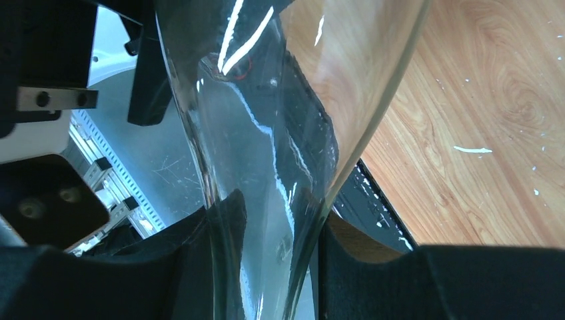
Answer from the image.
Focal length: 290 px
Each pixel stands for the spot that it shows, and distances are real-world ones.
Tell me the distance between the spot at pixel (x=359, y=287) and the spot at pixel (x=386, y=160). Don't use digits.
Thirty-two centimetres.
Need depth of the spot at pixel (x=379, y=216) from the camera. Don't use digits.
Thirty-eight centimetres.
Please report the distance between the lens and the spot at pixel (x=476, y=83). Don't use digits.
Twenty-eight centimetres.
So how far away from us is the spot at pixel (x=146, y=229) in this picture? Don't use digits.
Sixty-eight centimetres.
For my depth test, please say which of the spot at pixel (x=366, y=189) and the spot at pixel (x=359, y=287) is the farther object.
The spot at pixel (x=366, y=189).
